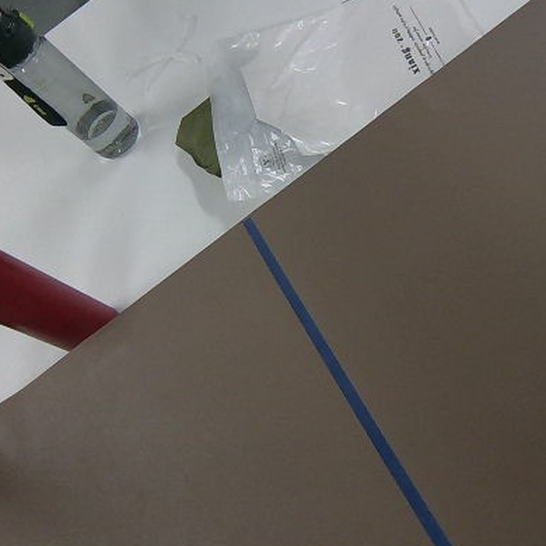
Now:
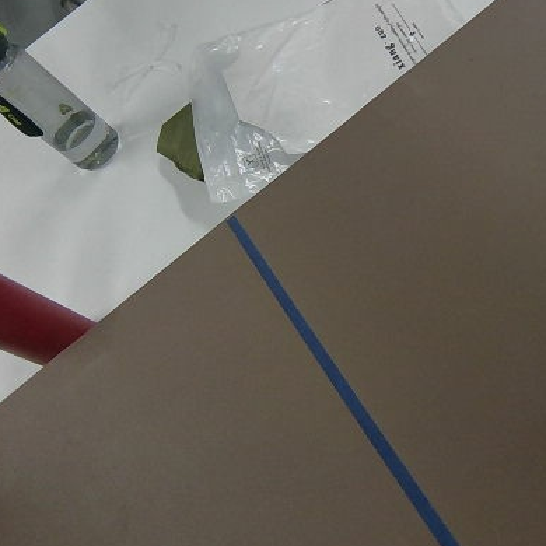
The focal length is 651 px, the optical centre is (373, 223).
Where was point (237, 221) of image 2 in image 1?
[252, 223]
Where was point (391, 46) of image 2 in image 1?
[407, 50]
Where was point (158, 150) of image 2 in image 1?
[177, 143]
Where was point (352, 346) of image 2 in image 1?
[358, 351]
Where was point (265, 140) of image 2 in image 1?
[281, 140]
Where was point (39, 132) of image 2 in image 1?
[63, 121]
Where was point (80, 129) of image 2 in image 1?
[101, 118]
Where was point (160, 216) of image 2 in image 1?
[178, 208]
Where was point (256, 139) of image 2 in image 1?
[273, 138]
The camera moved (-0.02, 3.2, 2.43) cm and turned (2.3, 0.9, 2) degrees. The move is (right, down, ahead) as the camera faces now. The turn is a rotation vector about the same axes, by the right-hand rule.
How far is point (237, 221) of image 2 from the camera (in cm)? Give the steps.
In image 1: (252, 223)
Lens distortion: small
Without the rotation = (252, 223) rotated by (-2.3, -0.9, -2) degrees = (242, 254)
Shift in y = 254 - 221 = 33 px
Pixels from centre = 254 - 223 = 31 px
Depth = (focal length × move down - pixels from centre × move ahead) / shift = (651 × 3.2 - 31 × 2.43) / 33 = (2083.2 - 75.33) / 33 = 2007.87 / 33 = 60.8 cm
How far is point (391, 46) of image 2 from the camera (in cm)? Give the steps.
In image 1: (407, 50)
Lens distortion: small
Without the rotation = (407, 50) rotated by (-2.3, -0.9, -2) degrees = (391, 77)
Shift in y = 77 - 46 = 31 px
Pixels from centre = 77 - 223 = -146 px
Depth = (focal length × move down - pixels from centre × move ahead) / shift = (651 × 3.2 - (-146) × 2.43) / 31 = (2083.2 - (-354.78)) / 31 = 2437.98 / 31 = 78.6 cm
